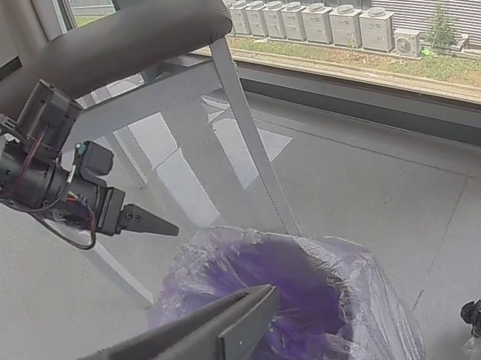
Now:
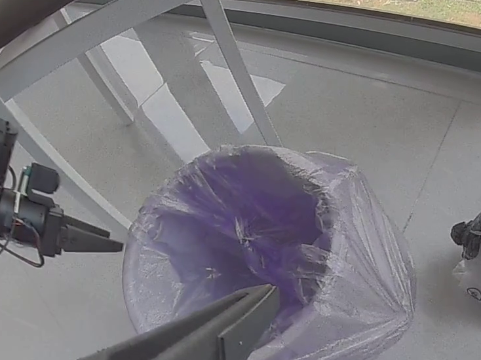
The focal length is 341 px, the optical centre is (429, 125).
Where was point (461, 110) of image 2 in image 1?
[468, 186]
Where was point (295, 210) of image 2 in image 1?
[316, 296]
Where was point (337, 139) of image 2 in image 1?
[348, 214]
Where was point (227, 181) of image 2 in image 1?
[250, 266]
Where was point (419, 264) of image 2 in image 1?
[429, 340]
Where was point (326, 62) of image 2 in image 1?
[336, 135]
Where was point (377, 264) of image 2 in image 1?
[393, 349]
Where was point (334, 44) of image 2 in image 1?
[344, 117]
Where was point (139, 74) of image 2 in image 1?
[153, 136]
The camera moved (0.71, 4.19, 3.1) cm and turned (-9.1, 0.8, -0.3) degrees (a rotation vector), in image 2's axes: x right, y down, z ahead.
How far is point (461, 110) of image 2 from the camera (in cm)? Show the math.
Same point in image 1: (468, 186)
Lens distortion: small
With the camera's turn undone = (468, 186) rotated by (9.1, -0.8, 0.3) degrees = (462, 131)
Shift in y = 131 − 110 = 21 px
Pixels from centre = 131 − 125 = 6 px
Depth = (focal length × move down − pixels from centre × move ahead) / shift = (341 × 4.19 − 6 × 3.1) / 21 = (1428.79 − 18.6) / 21 = 1410.19 / 21 = 67.2 cm
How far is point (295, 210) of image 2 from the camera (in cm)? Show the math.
Same point in image 1: (316, 296)
Lens distortion: too large to triangulate
Depth by eye ≈ 32.7 cm
